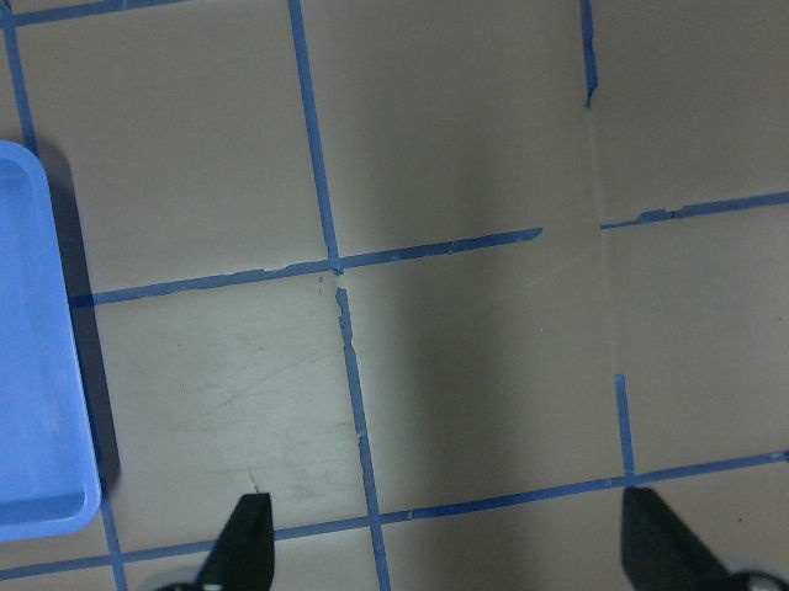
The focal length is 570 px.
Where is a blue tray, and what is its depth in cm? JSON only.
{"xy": [51, 493], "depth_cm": 51.5}
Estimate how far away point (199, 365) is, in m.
0.508
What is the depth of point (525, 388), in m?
0.519
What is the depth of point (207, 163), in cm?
49.0
